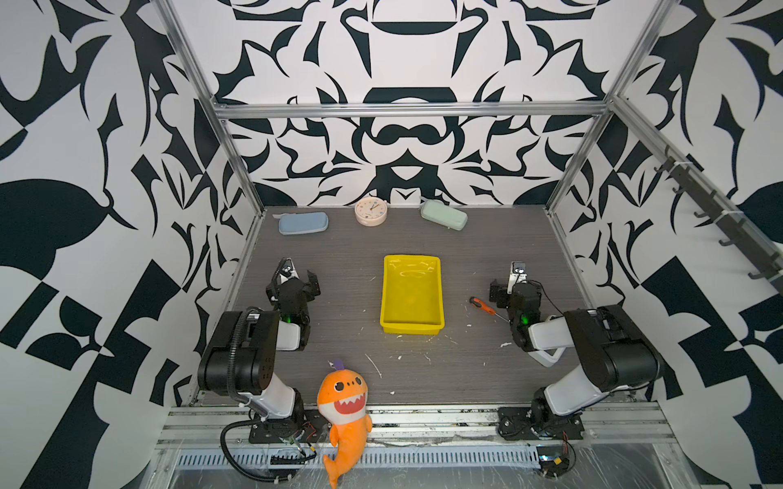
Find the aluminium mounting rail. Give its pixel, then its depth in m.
(391, 424), 0.765 m
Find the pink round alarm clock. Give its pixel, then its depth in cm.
(370, 212), 118.3 cm
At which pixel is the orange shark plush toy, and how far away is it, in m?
(342, 395), 0.720 m
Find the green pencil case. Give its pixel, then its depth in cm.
(436, 211), 119.5 cm
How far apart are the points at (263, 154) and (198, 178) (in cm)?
24.9
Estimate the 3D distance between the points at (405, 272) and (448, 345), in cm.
28.3
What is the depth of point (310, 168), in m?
1.150
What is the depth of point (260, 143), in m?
1.056
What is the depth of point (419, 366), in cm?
85.1
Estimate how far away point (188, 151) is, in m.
0.871
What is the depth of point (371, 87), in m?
0.918
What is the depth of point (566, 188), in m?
1.176
